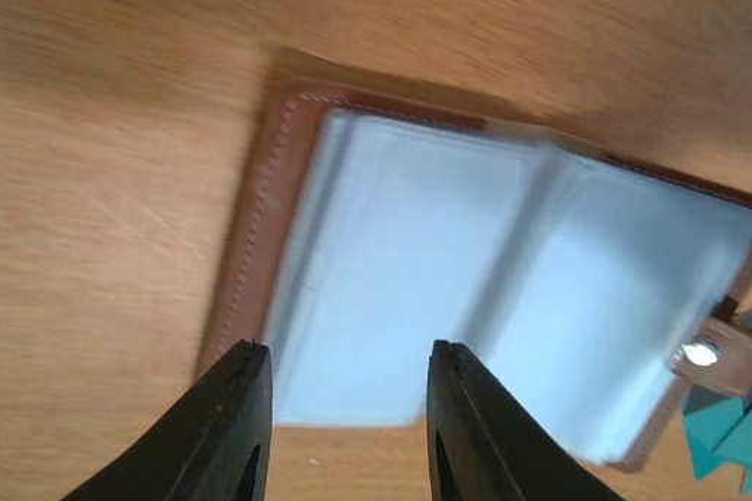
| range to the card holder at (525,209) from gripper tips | 9 centimetres. |
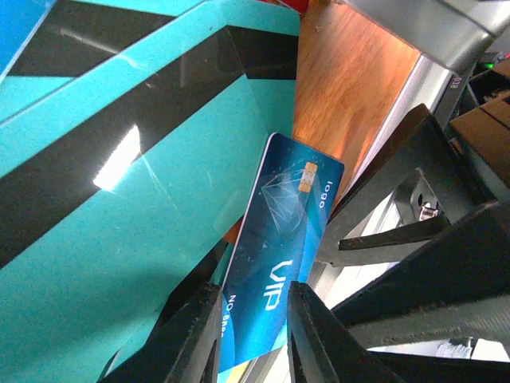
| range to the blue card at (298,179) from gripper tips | 4 centimetres. |
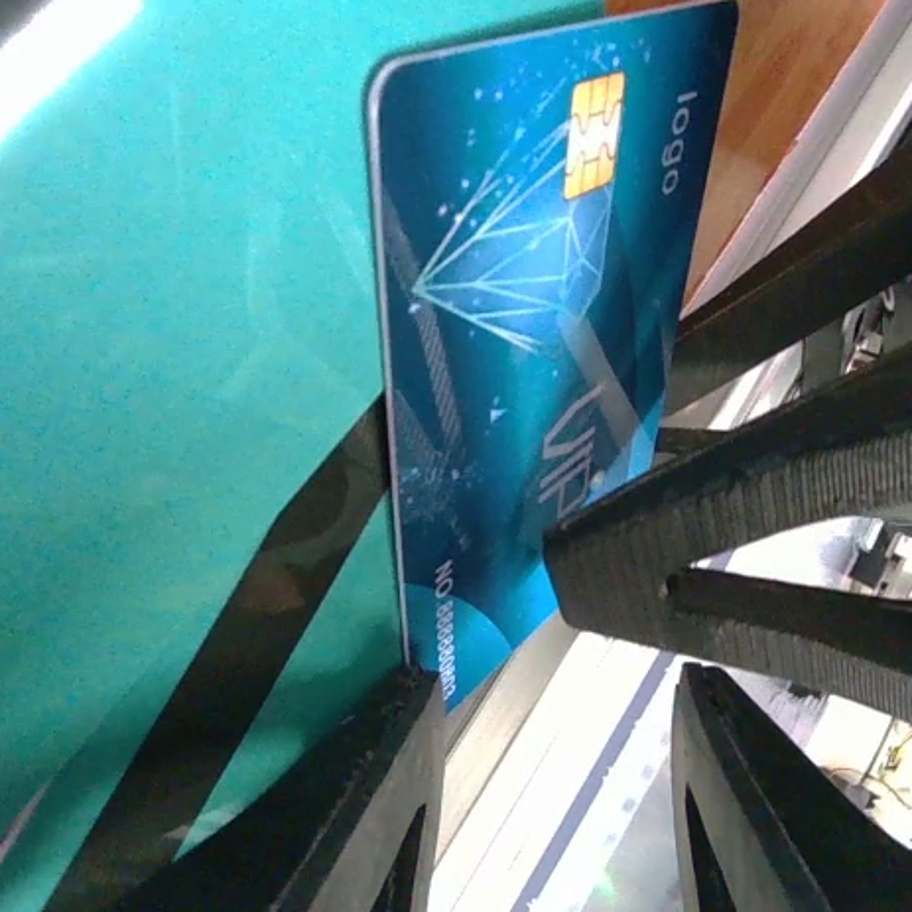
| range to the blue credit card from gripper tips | 6 centimetres. |
